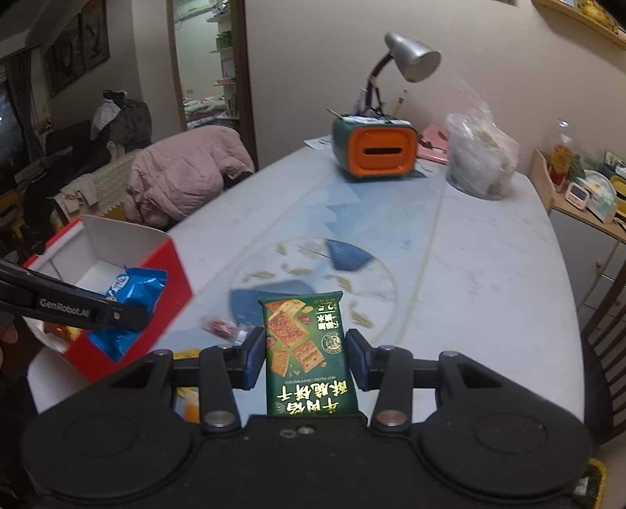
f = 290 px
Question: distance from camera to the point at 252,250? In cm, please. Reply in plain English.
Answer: Its depth is about 49.5 centimetres.

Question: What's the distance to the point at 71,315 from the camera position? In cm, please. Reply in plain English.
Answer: Roughly 12.2 centimetres from the viewpoint.

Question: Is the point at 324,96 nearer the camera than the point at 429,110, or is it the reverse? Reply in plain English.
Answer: The point at 429,110 is closer to the camera.

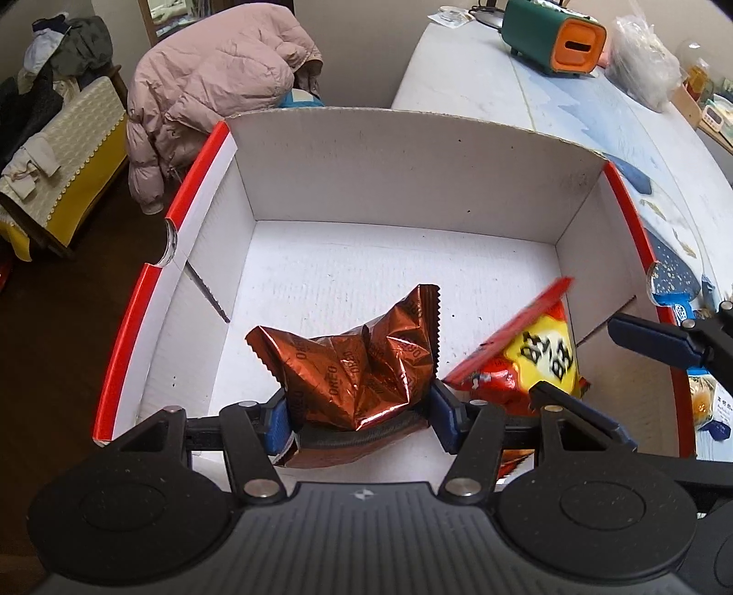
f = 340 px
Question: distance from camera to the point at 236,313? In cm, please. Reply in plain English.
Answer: Its depth is about 24.5 centimetres.

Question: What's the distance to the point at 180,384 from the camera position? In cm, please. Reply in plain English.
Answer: Roughly 17.0 centimetres from the viewpoint.

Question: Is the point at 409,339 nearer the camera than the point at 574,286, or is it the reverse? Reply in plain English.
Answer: The point at 409,339 is closer to the camera.

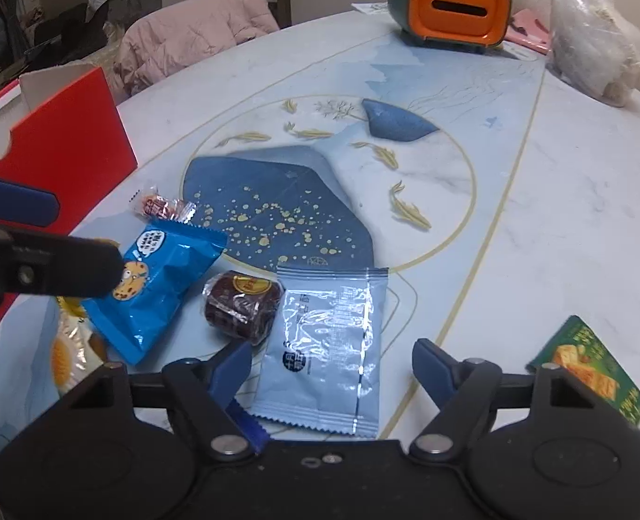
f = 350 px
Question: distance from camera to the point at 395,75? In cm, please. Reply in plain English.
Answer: Its depth is about 39.4 centimetres.

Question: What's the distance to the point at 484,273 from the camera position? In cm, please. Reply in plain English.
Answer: Roughly 20.3 centimetres from the viewpoint.

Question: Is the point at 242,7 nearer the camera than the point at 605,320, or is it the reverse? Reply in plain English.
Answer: The point at 605,320 is closer to the camera.

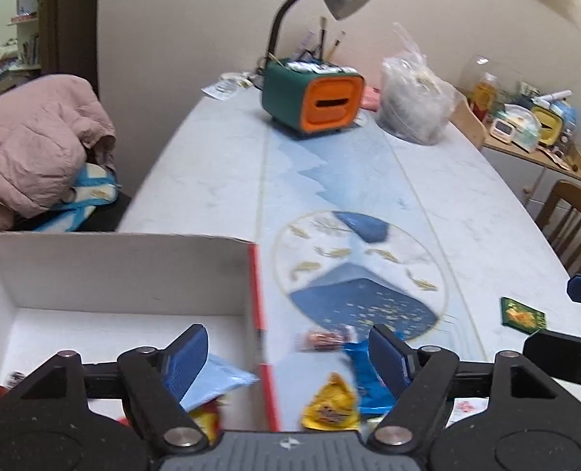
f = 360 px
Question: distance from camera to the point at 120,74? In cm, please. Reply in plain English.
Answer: Its depth is about 109.6 centimetres.

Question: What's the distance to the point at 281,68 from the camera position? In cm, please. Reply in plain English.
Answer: Roughly 67.8 centimetres from the viewpoint.

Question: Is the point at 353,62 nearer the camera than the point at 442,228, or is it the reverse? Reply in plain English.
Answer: The point at 442,228 is closer to the camera.

